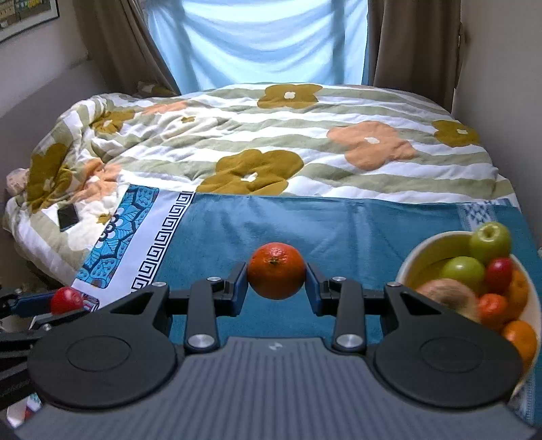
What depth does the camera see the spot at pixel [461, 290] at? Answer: 15.0 cm
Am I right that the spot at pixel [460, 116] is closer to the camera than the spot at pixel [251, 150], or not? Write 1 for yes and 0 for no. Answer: 0
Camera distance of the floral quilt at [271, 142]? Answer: 77.9 cm
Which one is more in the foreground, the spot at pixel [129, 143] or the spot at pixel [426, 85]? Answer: the spot at pixel [129, 143]
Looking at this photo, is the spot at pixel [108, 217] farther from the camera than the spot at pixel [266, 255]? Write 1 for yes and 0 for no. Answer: 1
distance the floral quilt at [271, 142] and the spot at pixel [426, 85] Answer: 102.4 cm
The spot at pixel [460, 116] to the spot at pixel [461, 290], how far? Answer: 131.8 cm
